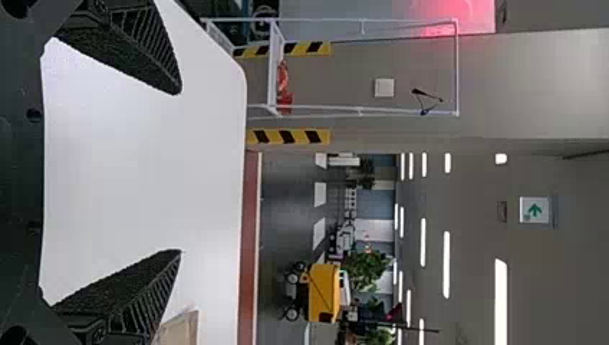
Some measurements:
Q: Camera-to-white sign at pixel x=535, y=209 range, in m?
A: Around 2.71 meters
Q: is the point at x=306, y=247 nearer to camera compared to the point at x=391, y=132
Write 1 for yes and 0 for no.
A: 0
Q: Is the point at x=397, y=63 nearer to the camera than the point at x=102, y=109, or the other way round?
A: The point at x=102, y=109
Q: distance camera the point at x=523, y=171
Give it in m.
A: Around 3.27 meters
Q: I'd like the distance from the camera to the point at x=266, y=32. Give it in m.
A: Around 2.32 meters
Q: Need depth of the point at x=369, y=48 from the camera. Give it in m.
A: Around 2.14 meters
